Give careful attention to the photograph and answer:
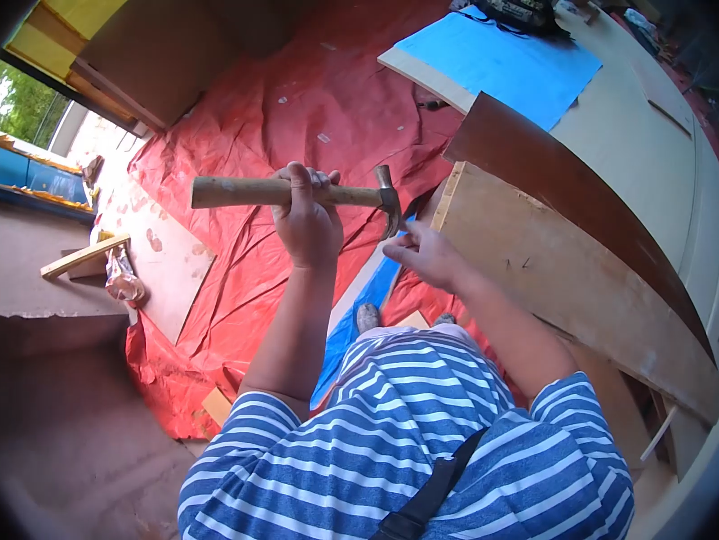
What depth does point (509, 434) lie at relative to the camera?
0.182 metres

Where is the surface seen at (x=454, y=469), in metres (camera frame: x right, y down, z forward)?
(0.084, 0.175, 0.184)

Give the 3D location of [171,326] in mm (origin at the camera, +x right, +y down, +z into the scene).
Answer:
(-1280, 379, 1536)

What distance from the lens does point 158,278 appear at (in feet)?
5.107

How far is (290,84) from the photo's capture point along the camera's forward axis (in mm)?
1550

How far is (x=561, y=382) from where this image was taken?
0.877 ft

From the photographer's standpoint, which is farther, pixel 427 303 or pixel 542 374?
pixel 427 303

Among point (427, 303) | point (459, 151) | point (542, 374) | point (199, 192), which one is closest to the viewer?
point (199, 192)

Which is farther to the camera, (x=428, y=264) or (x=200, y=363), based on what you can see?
(x=200, y=363)

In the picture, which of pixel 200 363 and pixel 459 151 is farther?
pixel 200 363

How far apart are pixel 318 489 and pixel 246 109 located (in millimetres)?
2050

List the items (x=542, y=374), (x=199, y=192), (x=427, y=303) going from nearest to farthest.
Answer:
(x=199, y=192), (x=542, y=374), (x=427, y=303)

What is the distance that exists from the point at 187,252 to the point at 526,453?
1896 millimetres

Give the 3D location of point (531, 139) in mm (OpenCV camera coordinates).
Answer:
(423, -322, 527)

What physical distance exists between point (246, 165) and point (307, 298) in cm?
147.6

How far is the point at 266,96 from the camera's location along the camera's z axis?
1540 mm

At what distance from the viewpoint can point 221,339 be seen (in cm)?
148.2

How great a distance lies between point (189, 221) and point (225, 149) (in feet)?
1.751

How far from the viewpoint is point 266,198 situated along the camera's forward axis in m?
0.278

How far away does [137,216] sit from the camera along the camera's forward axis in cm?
161.1

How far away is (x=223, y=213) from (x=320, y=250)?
146.4 cm

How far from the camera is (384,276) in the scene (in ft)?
4.497

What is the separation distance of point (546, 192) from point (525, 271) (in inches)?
7.86
